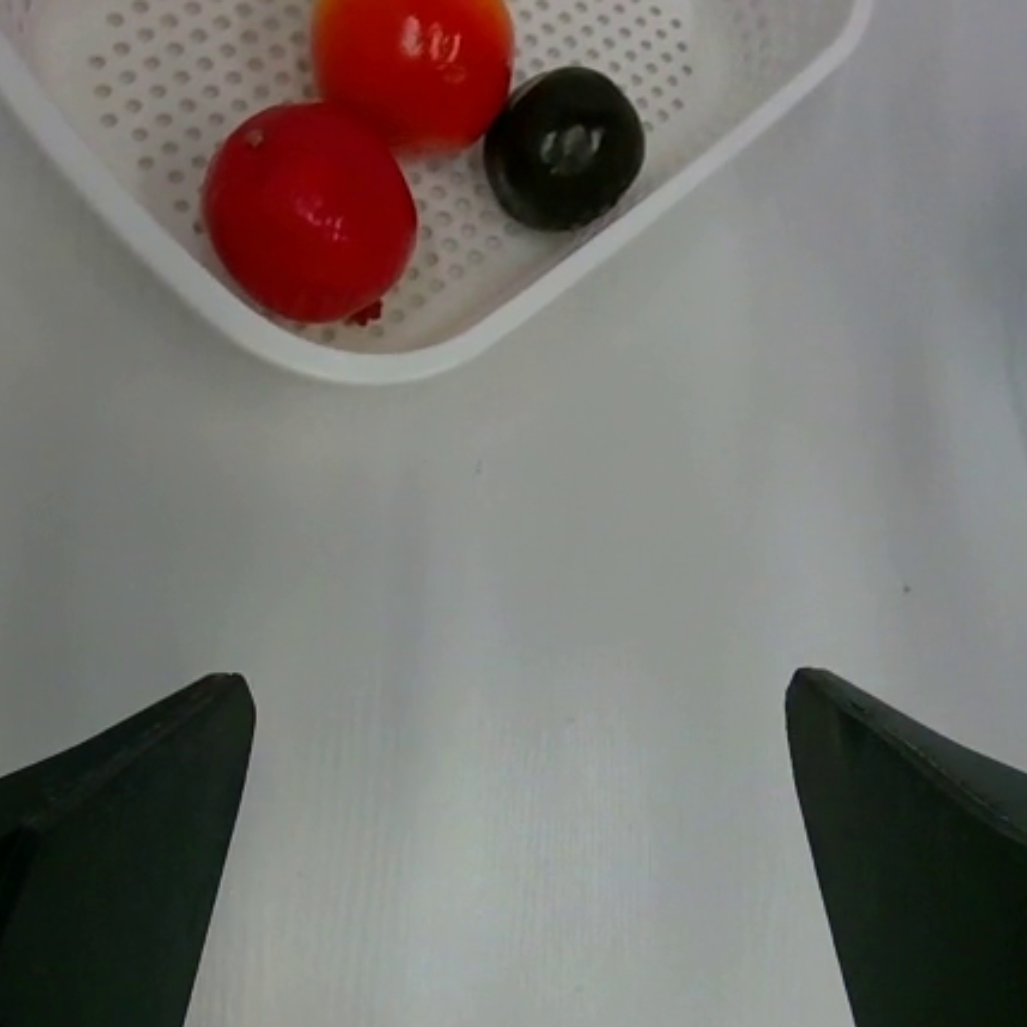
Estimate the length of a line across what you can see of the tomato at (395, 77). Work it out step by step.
Physical size ≈ 7.5 cm
Edge pixels: (317, 77), (511, 77)
Size in pixels = 511 - 317 = 194 px
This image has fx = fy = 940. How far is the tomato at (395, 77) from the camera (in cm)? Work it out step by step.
Distance from the camera = focal length × physical size / size in pixels = 940 × 7.5 / 194 = 36.3 cm
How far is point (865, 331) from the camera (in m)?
0.49
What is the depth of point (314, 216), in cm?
31.9
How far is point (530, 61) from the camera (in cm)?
43.4
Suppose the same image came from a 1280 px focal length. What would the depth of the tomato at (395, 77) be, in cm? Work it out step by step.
Distance from the camera = focal length × physical size / size in pixels = 1280 × 7.5 / 194 = 49.5 cm
